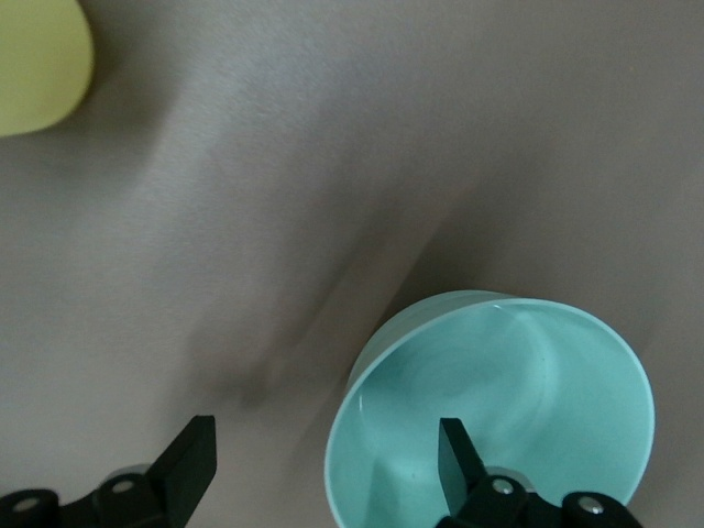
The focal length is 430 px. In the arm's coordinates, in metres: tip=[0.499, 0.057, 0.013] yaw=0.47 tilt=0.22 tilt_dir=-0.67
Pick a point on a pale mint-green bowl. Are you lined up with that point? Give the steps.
Pale mint-green bowl: pixel (546, 387)
Going straight down, the gripper lands at: (328, 429)
Gap right in the image ≈ 0.101 m
Gap up in the image ≈ -0.003 m
Image right, in the arm's axes = (cos(yaw), sin(yaw)) = (cos(0.47), sin(0.47)) = (0.892, 0.453)
Image up, in the arm's axes = (-sin(yaw), cos(yaw)) = (-0.453, 0.892)
Move = gap right × image right + gap up × image up = 0.101 × (0.892, 0.453) + (-0.003) × (-0.453, 0.892) = (0.091, 0.043) m
New position = tip + move = (0.499, 0.057) + (0.091, 0.043) = (0.590, 0.100) m
Length of the move = √(0.091² + 0.043²) = 0.101 m
Lined up (within 0.02 m)? 0.101 ≥ 0.02, so no
